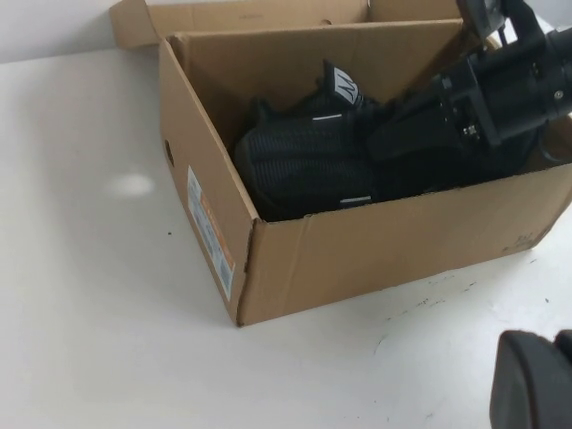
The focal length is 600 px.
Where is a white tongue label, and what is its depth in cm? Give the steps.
Pixel: (347, 90)
Opposite edges: (334, 77), (358, 95)
Size in the image = √((358 − 334)² + (95 − 77)²) = 30 px
True size ≈ 2.7 cm
Depth = focal length × true size / size in the image = 600 × 2.7 / 30 = 54.0 cm
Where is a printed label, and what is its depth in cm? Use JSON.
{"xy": [212, 237], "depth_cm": 48.1}
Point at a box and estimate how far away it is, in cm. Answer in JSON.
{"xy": [274, 270], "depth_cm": 43.2}
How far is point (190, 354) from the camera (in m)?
0.456
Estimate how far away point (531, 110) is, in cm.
40.4
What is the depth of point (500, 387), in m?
0.112
